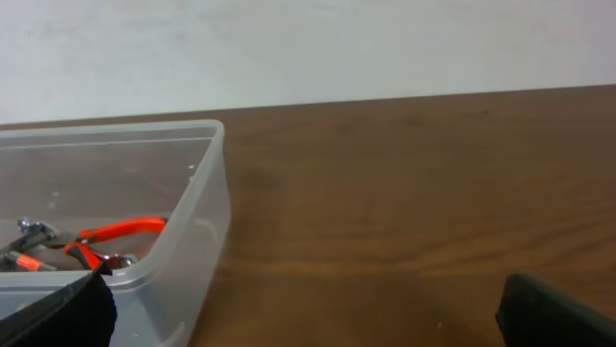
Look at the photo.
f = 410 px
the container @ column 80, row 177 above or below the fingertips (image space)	above
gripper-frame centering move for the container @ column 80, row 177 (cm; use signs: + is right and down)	[-22, 11]
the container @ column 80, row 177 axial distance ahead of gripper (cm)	28
